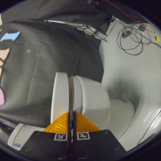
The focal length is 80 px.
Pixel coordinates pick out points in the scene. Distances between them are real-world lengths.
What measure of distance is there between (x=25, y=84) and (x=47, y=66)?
0.303 m

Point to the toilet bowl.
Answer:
(94, 99)

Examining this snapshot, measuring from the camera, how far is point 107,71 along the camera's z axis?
0.744 meters

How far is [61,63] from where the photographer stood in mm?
661

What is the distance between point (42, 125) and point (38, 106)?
0.349 metres

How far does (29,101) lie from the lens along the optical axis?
611mm

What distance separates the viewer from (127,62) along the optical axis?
51.4cm

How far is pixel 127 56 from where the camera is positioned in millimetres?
518

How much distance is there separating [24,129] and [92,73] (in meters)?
0.823

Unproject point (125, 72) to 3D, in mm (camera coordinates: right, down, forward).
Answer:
(359, -75, 530)

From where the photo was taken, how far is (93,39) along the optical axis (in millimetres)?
868

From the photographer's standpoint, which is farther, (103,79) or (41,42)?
(103,79)

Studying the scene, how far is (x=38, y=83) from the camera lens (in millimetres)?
623

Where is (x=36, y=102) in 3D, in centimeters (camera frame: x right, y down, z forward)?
(-43.4, 25.5, 63.9)

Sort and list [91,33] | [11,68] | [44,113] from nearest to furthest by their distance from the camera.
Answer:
[11,68], [44,113], [91,33]

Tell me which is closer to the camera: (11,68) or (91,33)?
(11,68)

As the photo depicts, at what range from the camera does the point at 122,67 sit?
564 mm

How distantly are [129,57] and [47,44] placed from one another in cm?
73.2
